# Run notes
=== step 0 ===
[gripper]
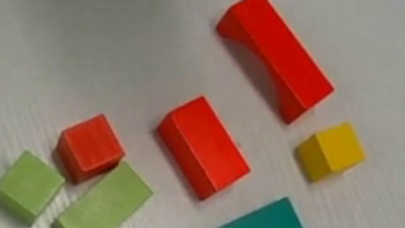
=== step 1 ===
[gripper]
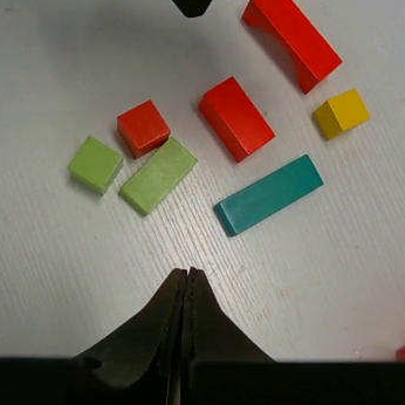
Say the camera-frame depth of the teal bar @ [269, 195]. About 0.315 m.
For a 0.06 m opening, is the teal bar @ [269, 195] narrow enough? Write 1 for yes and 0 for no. 1
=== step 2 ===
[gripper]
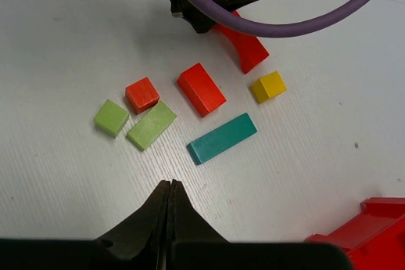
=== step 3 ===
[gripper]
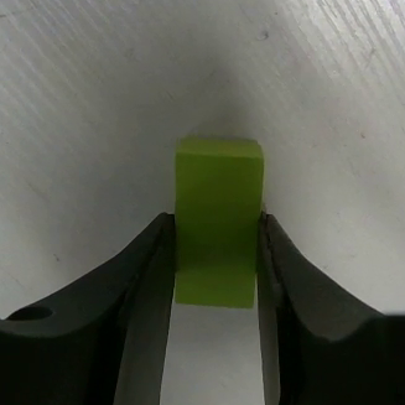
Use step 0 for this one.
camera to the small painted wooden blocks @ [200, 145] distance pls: About 0.364 m.
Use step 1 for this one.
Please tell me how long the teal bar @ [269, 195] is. About 0.078 m.
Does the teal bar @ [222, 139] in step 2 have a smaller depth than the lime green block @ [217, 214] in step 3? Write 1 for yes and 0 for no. 0
